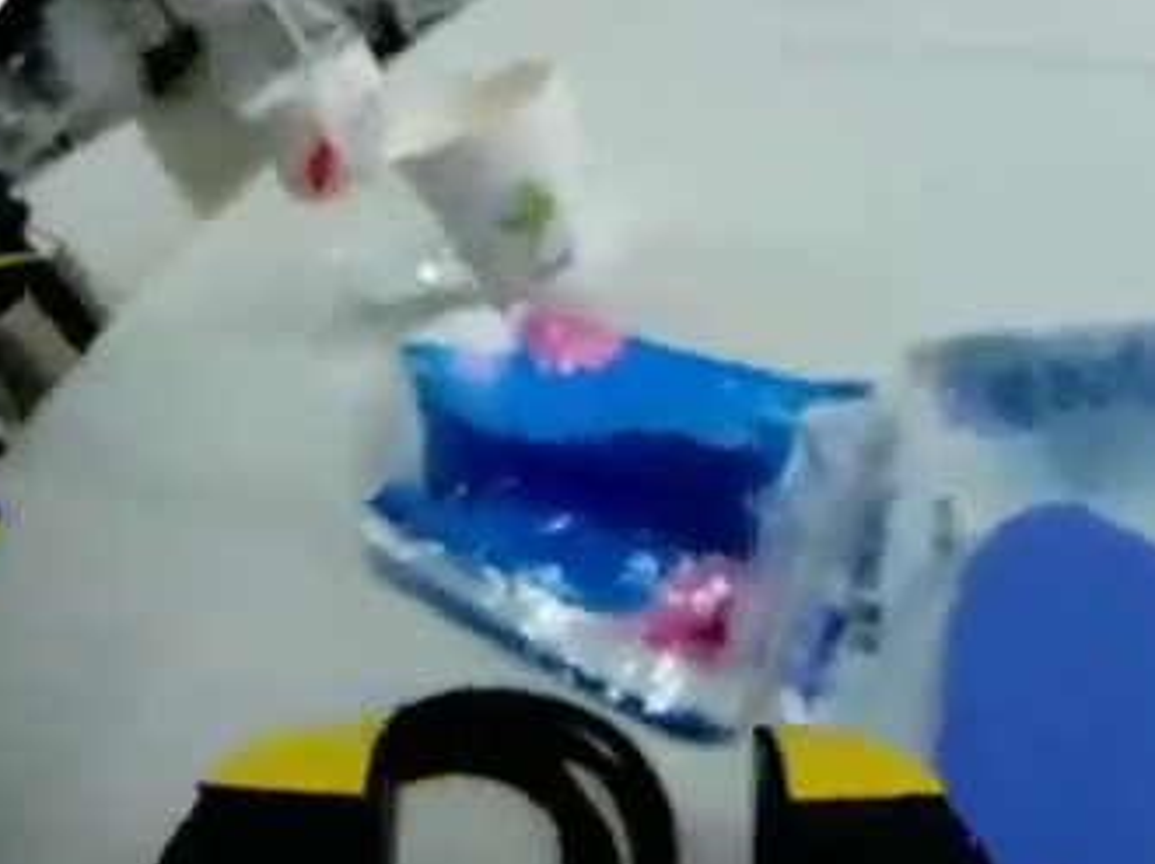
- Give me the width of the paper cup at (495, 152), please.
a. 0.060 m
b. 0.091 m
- a
